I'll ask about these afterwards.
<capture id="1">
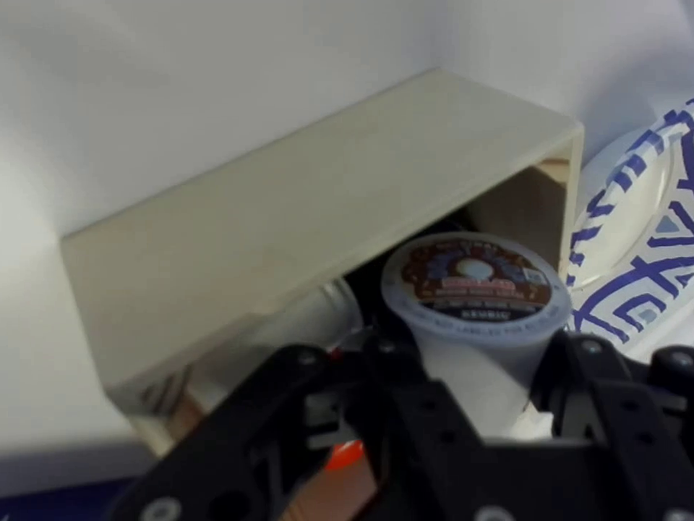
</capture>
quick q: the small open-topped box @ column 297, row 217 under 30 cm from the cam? yes
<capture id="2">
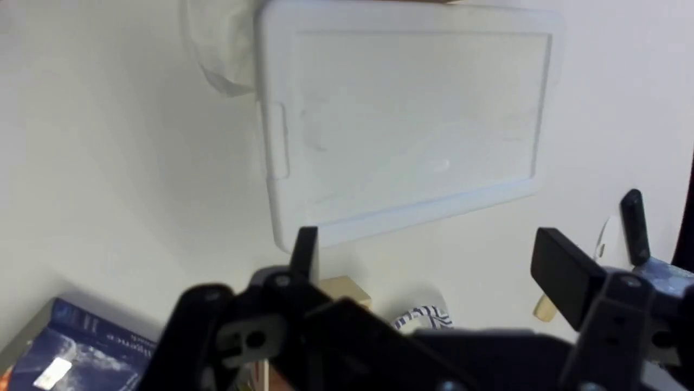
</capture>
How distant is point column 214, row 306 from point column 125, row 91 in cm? 32.7 cm
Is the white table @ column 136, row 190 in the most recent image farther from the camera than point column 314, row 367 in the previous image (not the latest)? yes
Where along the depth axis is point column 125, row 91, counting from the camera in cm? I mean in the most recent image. 35.6 cm
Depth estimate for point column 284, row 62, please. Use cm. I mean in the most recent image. 30.0 cm
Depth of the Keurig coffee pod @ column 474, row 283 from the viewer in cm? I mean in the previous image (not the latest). 14.4 cm
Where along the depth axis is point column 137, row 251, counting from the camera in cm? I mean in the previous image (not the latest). 13.6 cm
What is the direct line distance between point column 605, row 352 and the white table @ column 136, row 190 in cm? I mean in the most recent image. 39.8 cm
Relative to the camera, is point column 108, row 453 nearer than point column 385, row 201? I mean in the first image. no
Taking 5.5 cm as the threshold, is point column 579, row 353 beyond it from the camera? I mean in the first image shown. yes
